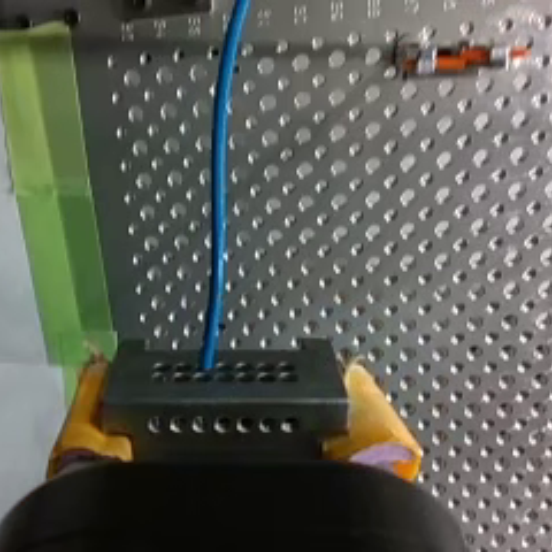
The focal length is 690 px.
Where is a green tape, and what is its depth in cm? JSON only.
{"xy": [35, 51], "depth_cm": 41.4}
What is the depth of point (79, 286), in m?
0.460
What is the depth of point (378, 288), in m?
0.433
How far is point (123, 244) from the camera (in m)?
0.446
